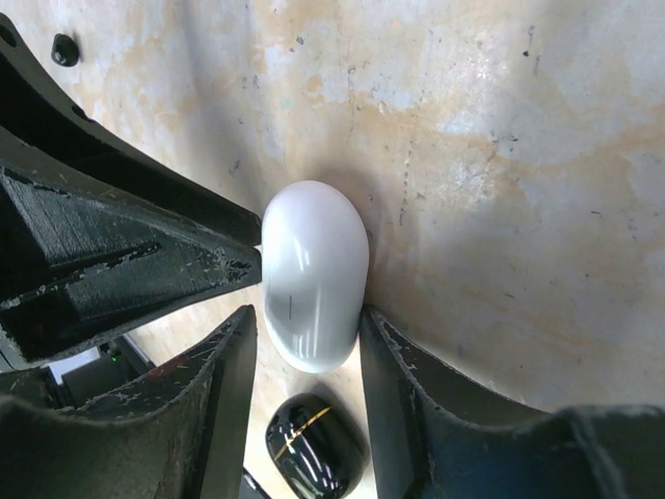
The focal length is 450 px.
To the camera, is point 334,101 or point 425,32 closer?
point 425,32

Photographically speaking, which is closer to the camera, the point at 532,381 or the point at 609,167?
the point at 609,167

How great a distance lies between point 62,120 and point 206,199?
55 mm

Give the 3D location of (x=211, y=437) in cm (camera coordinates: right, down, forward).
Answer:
(-2.2, 3.3, 7.8)

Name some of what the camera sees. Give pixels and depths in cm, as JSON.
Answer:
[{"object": "bench", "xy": [556, 156], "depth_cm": 9.0}]

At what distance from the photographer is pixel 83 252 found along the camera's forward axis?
0.443 feet

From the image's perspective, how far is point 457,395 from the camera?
7.8 centimetres

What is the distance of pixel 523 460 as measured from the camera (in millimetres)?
41

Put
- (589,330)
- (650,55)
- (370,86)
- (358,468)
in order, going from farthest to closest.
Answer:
1. (358,468)
2. (370,86)
3. (589,330)
4. (650,55)

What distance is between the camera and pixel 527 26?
0.086 m

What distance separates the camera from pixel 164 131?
224 mm

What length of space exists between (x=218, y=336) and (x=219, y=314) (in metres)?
0.148

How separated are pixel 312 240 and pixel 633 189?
75 mm

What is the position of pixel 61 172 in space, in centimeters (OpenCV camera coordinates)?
(-7.6, -2.2, 12.3)

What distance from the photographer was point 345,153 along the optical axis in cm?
13.4

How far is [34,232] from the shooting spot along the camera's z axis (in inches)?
5.08

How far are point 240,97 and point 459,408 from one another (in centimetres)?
13.5

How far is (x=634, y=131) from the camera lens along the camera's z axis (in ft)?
0.259
